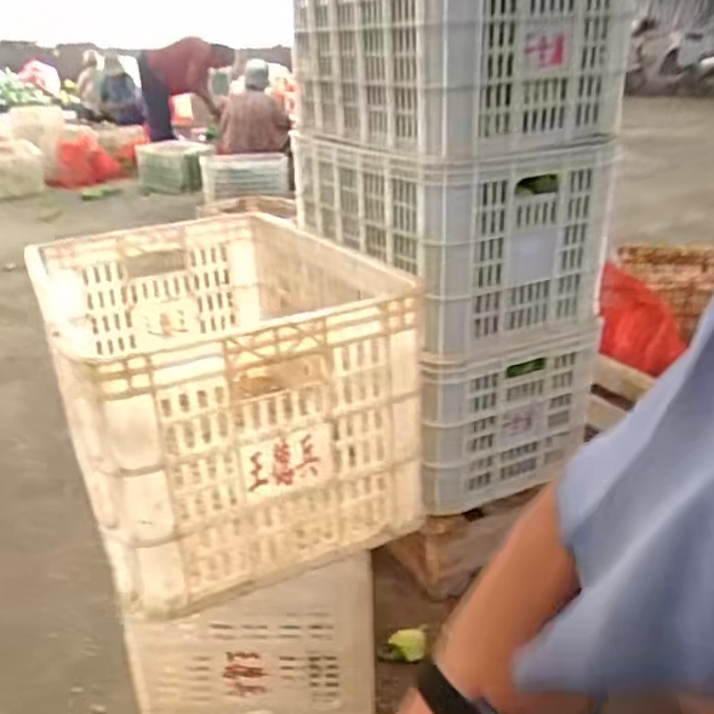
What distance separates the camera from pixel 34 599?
119.2cm

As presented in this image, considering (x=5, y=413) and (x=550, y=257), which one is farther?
(x=5, y=413)

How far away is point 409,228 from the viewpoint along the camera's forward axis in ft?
3.393

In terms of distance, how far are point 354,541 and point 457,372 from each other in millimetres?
370

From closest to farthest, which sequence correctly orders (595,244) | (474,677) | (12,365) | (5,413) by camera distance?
1. (474,677)
2. (595,244)
3. (5,413)
4. (12,365)

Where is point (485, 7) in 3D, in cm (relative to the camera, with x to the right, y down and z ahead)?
(16.7, -45.4, 91.6)

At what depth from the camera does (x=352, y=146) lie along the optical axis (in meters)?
1.142

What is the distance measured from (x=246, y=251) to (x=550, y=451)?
0.612 metres

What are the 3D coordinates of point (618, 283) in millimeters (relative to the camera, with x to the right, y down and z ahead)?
(728, -206, 1979)

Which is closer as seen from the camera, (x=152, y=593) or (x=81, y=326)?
(x=152, y=593)

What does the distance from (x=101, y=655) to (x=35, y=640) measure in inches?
5.48

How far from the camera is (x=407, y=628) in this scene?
42.28 inches

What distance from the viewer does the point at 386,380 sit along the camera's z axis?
0.704 metres

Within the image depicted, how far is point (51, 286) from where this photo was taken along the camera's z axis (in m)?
0.954

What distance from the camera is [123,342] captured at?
3.421 feet

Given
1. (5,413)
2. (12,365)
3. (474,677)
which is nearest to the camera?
(474,677)

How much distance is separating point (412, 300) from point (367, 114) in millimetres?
507

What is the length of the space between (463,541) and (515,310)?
1.230 ft

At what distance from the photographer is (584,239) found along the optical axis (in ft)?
3.668

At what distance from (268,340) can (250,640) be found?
15.36 inches

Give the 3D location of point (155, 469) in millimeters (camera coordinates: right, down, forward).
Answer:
(-177, 99, 613)

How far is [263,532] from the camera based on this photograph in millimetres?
684

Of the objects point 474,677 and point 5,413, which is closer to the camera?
point 474,677
